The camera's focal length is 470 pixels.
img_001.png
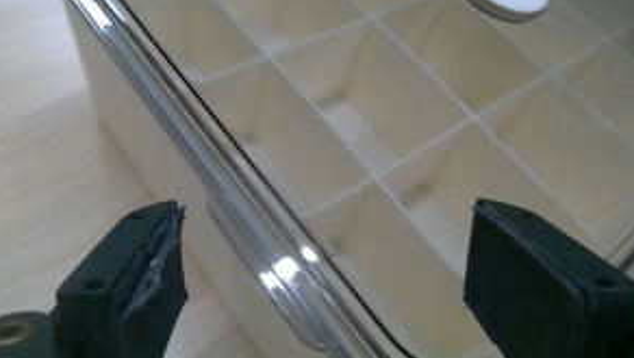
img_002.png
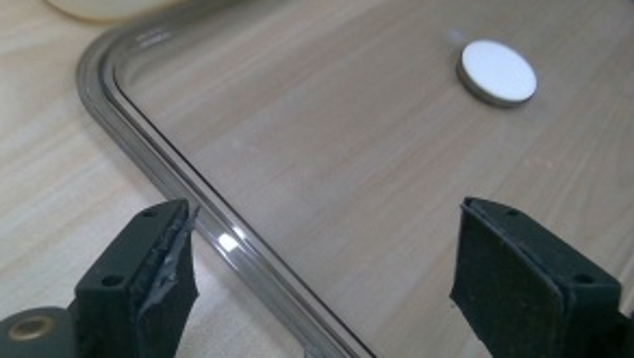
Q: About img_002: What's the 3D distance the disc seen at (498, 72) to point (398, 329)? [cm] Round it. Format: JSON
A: {"estimate_cm": 13}
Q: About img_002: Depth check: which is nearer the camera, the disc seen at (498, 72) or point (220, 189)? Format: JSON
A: {"estimate": "point (220, 189)"}
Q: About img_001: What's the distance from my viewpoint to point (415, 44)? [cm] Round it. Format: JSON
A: {"estimate_cm": 26}
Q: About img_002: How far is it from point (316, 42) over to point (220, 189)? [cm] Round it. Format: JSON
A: {"estimate_cm": 9}
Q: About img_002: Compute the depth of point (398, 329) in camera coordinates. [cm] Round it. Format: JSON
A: {"estimate_cm": 15}
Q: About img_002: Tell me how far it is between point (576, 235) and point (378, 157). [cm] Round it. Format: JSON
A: {"estimate_cm": 8}
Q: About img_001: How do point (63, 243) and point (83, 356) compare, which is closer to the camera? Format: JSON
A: {"estimate": "point (83, 356)"}
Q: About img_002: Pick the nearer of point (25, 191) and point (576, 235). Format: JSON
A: {"estimate": "point (25, 191)"}
